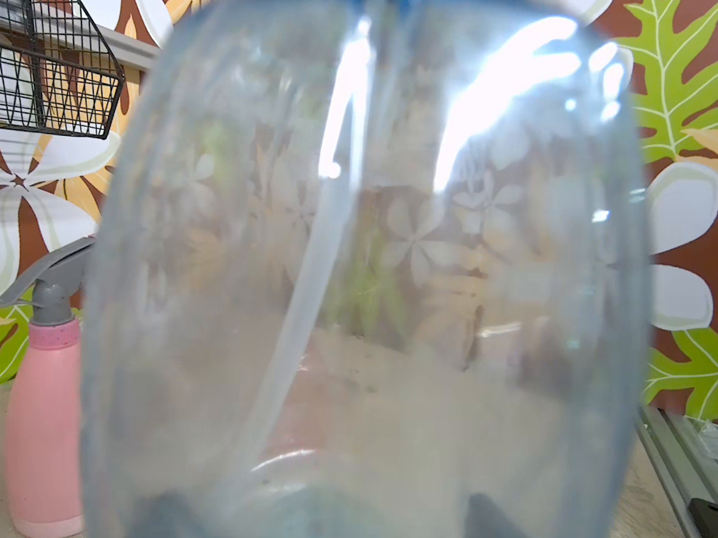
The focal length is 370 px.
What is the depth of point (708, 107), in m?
0.438
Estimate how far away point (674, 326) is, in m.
0.509
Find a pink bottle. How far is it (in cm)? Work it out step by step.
Location: (41, 451)
Edge pixels: (30, 537), (41, 258)
Apparent size = √((41 − 30)² + (537 − 258)²) = 279 px
Real size ≈ 19.3 cm
Distance = focal length × real size / apparent size = 370 × 19.3 / 279 = 25.6 cm
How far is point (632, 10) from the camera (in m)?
0.448
